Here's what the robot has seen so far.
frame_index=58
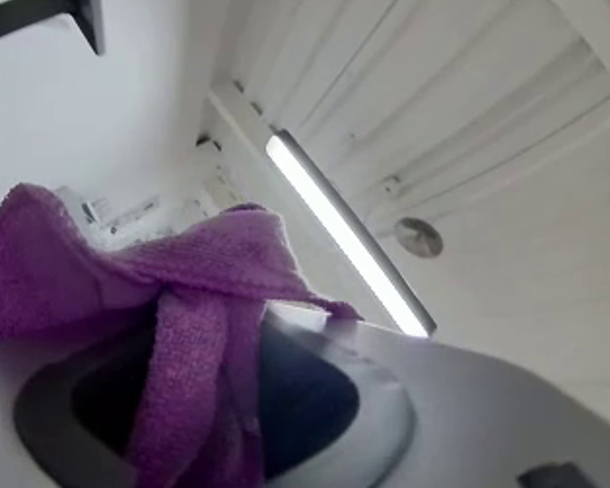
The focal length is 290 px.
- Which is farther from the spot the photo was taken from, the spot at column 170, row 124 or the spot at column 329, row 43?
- the spot at column 170, row 124
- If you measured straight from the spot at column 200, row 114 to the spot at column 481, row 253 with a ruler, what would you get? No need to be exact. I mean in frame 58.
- 2.1 m
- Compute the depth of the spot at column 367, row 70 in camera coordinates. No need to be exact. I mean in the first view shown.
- 1.2 m
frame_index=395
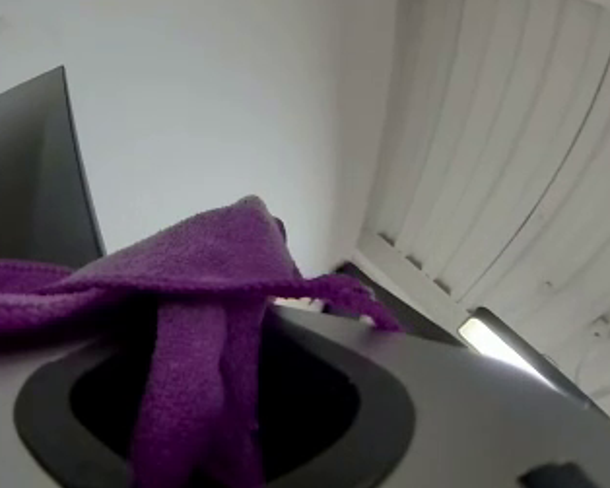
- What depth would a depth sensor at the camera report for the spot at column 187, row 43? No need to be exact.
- 0.5 m
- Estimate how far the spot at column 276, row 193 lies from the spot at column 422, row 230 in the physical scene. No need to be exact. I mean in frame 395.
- 1.1 m
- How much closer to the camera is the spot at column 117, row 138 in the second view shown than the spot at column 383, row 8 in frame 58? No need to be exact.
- 0.4 m
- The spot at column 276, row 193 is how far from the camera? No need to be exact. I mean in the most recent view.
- 1.1 m
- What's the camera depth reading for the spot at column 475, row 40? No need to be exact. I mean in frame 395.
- 0.9 m
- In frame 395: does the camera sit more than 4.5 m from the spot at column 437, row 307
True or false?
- false
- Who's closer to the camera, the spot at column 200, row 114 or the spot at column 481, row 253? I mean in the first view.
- the spot at column 481, row 253
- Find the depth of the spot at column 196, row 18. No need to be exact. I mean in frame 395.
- 0.5 m
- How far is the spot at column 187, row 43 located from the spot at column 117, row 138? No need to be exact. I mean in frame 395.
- 0.3 m
